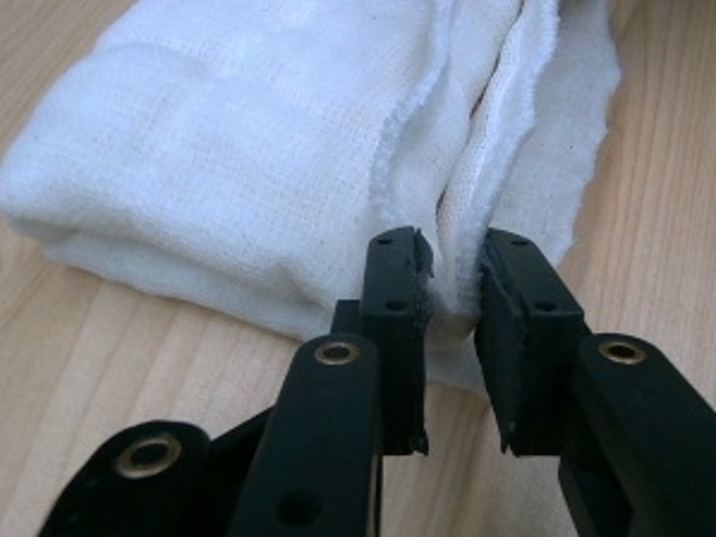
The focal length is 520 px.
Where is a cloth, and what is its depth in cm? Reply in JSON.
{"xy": [262, 128], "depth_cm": 11.3}
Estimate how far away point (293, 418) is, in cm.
6.2
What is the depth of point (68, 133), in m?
0.11
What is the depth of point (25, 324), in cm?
13.8
